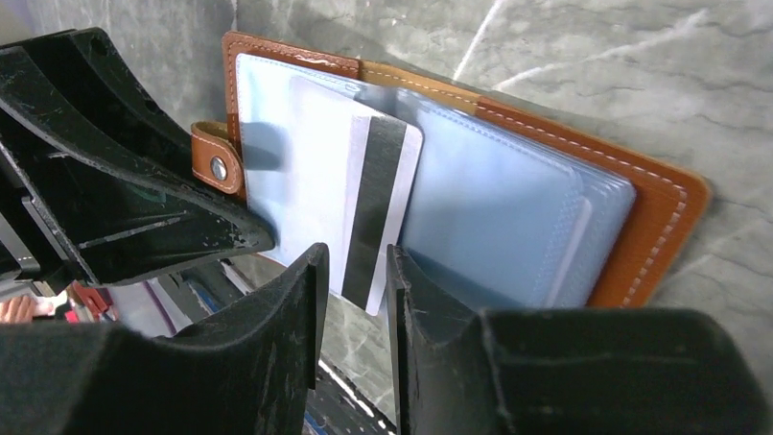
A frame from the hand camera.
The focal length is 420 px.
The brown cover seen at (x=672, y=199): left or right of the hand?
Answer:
right
